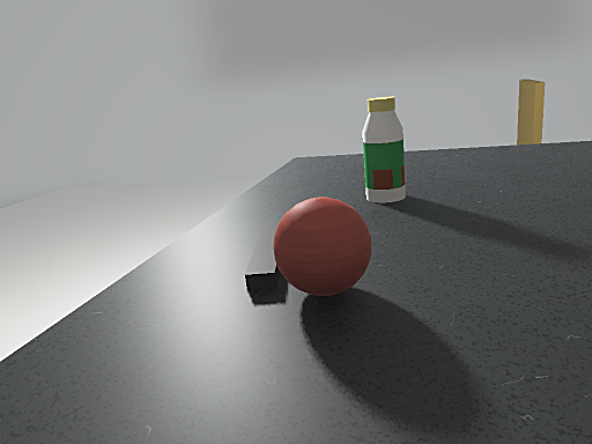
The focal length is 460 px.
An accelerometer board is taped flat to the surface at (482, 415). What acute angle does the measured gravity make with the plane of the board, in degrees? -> 90 deg
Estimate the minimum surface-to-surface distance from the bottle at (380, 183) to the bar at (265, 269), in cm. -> 12.2 cm
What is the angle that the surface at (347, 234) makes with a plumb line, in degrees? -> 28 deg
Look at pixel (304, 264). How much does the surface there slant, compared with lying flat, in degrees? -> 89 deg
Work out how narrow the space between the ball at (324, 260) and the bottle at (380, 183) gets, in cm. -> 19.0 cm
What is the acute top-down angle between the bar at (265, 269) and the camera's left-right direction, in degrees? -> 87 deg
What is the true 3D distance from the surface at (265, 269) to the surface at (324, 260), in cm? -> 7.0 cm
